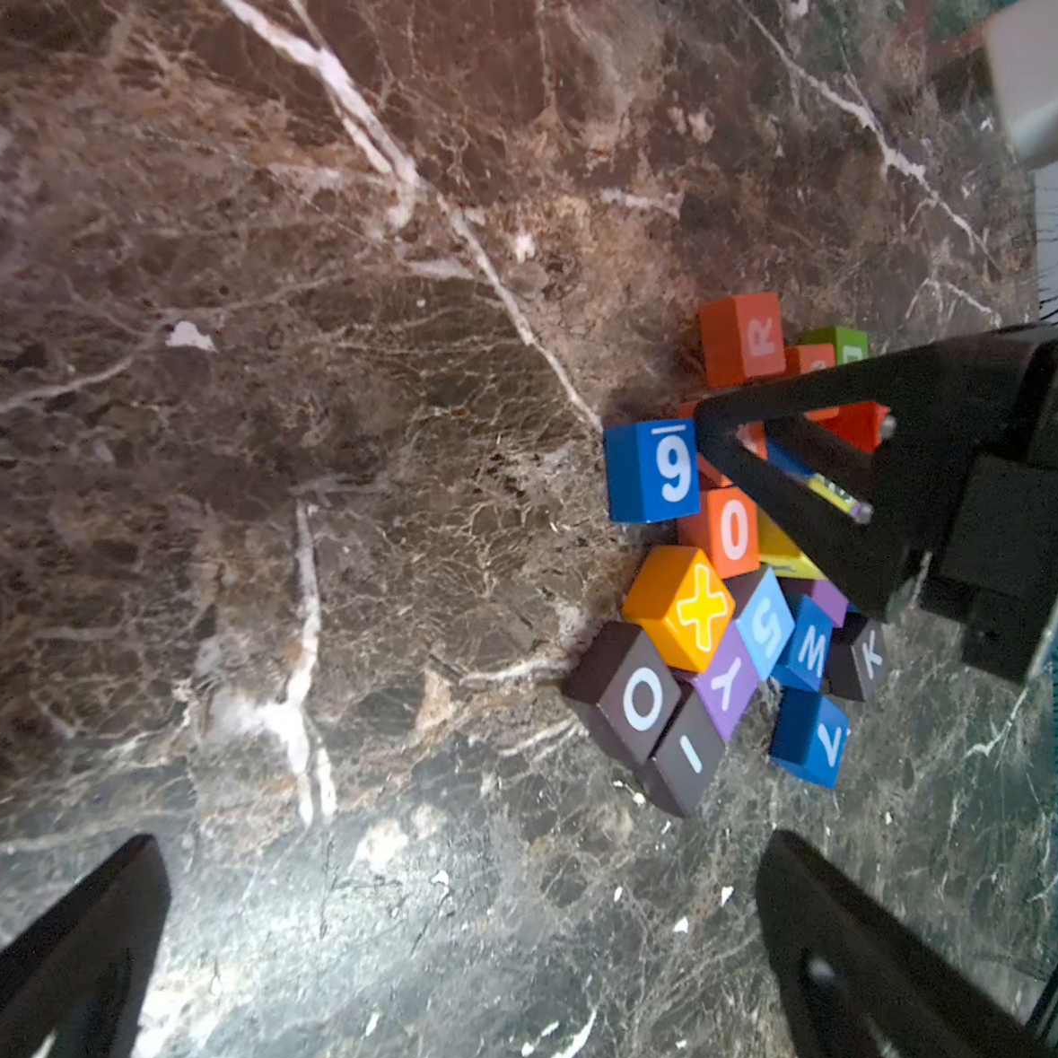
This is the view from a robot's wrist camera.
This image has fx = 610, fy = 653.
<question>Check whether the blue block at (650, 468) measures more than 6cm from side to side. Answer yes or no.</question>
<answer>no</answer>
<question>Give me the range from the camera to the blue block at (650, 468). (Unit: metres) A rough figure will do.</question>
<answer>about 0.19m</answer>
